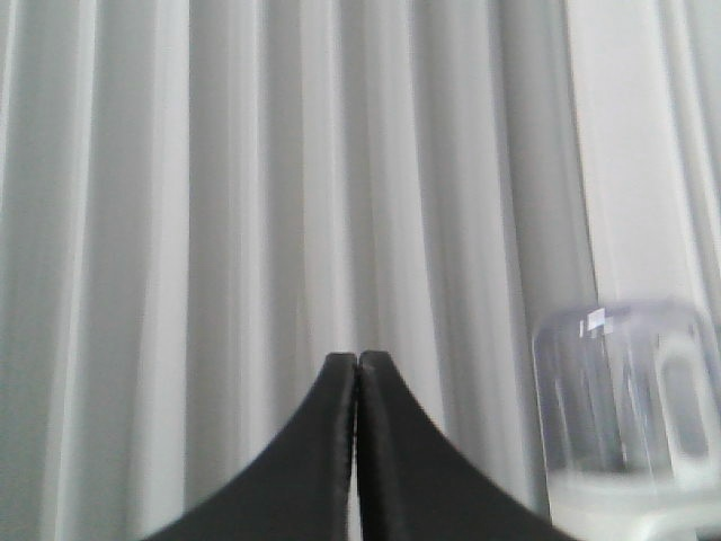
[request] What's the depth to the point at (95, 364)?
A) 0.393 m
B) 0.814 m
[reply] B)
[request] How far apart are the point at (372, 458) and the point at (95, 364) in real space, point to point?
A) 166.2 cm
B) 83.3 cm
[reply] B)
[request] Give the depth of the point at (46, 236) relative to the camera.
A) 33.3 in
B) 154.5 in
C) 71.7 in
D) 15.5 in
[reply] A)
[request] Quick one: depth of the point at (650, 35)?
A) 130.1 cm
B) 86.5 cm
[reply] B)
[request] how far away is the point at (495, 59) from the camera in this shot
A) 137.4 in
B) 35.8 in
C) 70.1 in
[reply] B)
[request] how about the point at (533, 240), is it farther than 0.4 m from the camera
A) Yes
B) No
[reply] A)
